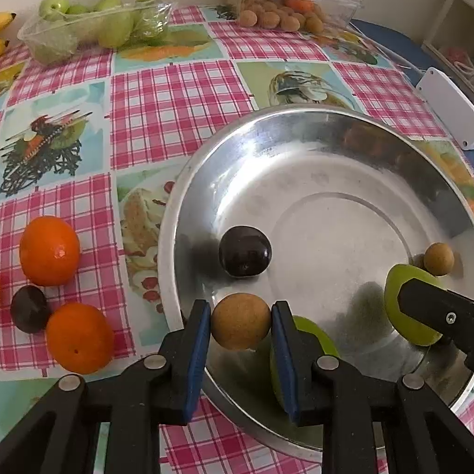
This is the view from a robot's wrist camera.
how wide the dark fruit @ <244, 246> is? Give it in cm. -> Approx. 2.8 cm.
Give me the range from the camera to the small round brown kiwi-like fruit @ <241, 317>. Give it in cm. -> Approx. 11.1 cm.
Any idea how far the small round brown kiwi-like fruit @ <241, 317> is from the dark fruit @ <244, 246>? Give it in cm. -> Approx. 4.7 cm.
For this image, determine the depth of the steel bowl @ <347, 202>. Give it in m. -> Approx. 0.198 m.
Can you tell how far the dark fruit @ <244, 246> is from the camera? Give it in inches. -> Approx. 5.9 in.
